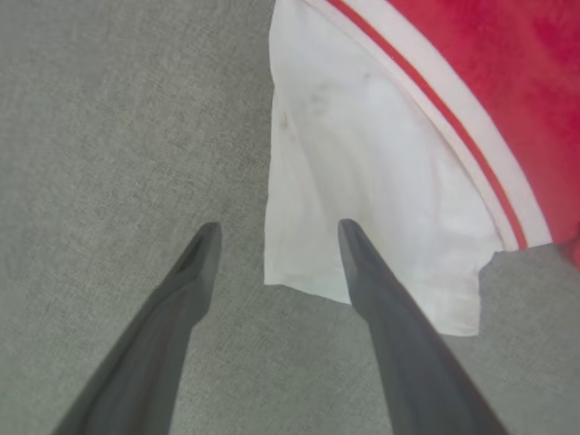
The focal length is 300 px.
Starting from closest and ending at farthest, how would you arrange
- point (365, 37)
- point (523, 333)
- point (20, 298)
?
1. point (365, 37)
2. point (523, 333)
3. point (20, 298)

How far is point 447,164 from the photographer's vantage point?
0.127 m

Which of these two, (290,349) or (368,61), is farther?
(290,349)

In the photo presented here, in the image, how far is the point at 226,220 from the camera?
14.3 cm

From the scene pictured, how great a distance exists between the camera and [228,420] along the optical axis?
0.165 m

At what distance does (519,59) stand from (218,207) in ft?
0.484

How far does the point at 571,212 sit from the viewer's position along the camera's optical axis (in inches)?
4.97

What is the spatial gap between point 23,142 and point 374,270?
7.48 inches

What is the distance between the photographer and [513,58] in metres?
0.117

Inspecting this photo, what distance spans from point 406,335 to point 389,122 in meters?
0.091

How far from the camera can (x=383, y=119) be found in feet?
0.410

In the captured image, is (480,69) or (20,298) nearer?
(480,69)

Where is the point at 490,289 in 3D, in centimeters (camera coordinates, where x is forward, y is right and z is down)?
(13.9, 9.6, 3.5)

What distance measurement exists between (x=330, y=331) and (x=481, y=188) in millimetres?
98

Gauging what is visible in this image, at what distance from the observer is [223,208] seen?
0.142 meters

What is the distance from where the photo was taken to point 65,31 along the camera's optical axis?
0.463 feet

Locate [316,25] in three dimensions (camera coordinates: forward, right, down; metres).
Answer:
(0.119, 0.011, -0.081)

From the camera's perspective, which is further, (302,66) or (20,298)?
(20,298)

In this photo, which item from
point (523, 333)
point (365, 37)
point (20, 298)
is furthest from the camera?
point (20, 298)

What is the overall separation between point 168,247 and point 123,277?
32mm

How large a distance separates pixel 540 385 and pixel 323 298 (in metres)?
0.127

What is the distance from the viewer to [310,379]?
0.507ft

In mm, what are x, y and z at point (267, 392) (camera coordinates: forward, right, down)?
(159, -12, 93)
